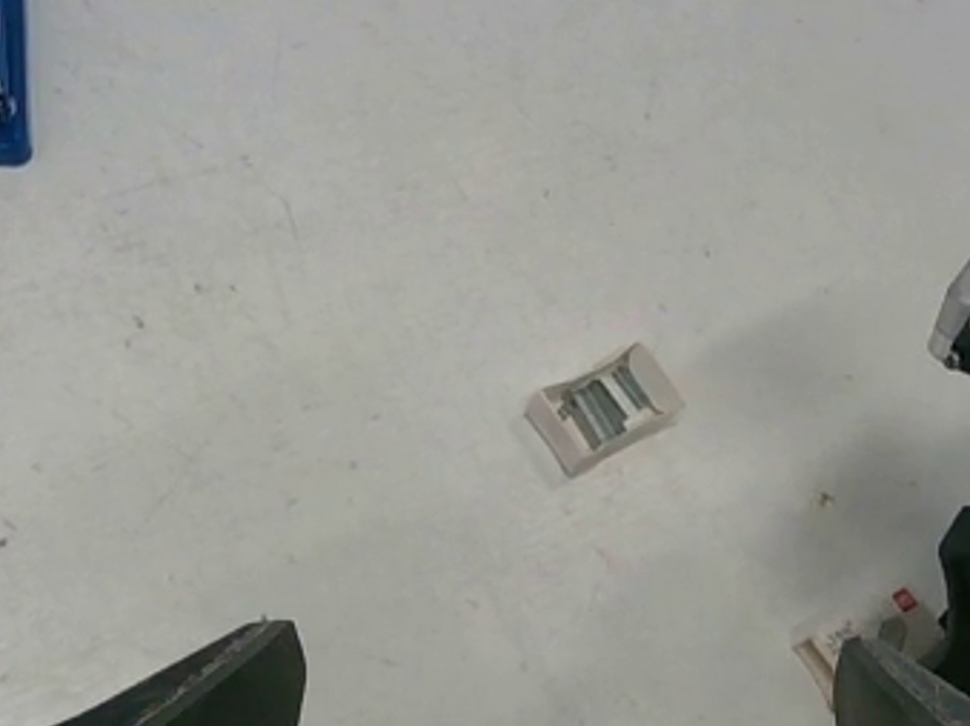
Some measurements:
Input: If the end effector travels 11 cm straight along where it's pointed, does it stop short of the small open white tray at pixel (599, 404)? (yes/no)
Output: yes
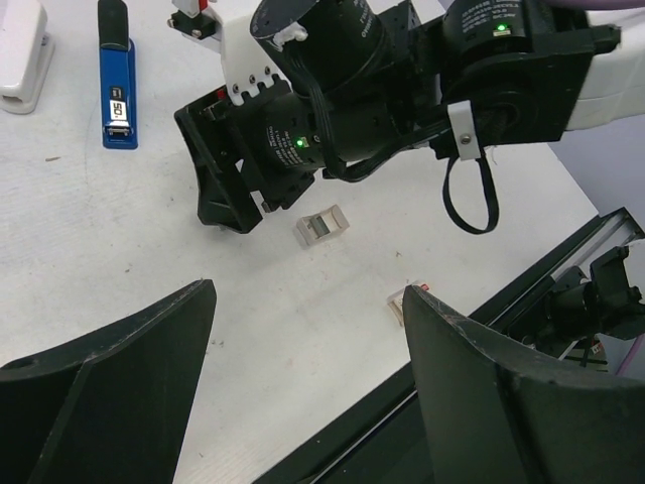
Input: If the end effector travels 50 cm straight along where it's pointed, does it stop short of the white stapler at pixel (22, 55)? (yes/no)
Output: no
